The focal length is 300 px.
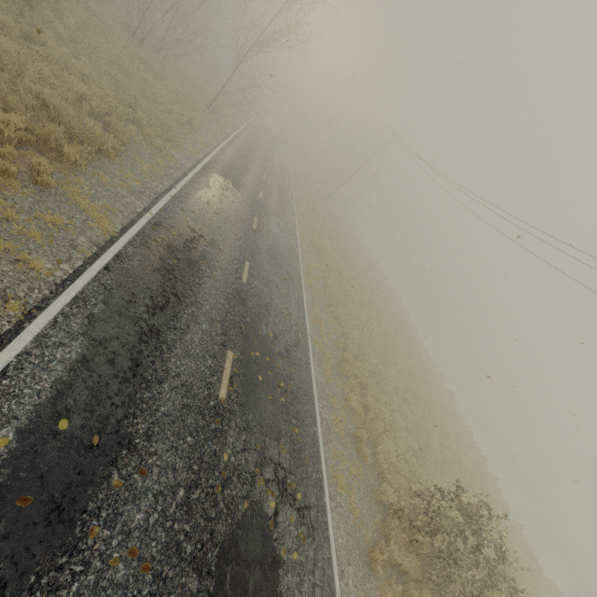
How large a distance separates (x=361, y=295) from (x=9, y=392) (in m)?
22.1

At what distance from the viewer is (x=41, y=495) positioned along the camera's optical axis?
3721 mm

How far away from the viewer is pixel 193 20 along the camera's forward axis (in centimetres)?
1952

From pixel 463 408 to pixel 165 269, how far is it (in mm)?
32813

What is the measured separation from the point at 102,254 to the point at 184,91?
65.8 feet

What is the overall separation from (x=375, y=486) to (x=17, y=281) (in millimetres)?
10839

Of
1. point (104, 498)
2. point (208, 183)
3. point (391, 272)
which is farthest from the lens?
point (391, 272)

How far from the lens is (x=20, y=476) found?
12.1 feet

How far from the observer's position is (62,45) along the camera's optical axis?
11555mm

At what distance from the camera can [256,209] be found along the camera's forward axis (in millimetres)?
17016

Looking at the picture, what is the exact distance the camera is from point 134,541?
13.4 feet

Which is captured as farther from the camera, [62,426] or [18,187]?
[18,187]

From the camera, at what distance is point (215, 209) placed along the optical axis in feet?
42.2

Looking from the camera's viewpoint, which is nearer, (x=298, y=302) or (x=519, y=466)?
(x=298, y=302)

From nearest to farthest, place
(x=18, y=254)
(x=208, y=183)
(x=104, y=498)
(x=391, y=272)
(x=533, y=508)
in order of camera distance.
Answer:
(x=104, y=498)
(x=18, y=254)
(x=208, y=183)
(x=533, y=508)
(x=391, y=272)

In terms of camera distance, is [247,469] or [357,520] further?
[357,520]

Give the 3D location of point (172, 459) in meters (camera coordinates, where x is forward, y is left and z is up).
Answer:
(5.13, 2.17, -2.76)

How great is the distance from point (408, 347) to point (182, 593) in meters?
24.4

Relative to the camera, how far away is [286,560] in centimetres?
563

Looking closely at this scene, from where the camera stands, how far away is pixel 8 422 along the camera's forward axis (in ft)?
12.9

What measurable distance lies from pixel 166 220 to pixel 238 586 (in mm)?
9190

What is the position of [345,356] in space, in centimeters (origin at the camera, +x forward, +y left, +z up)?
(1401, -221, -274)

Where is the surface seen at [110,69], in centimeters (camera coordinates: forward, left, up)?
(1315, 828, 1009)
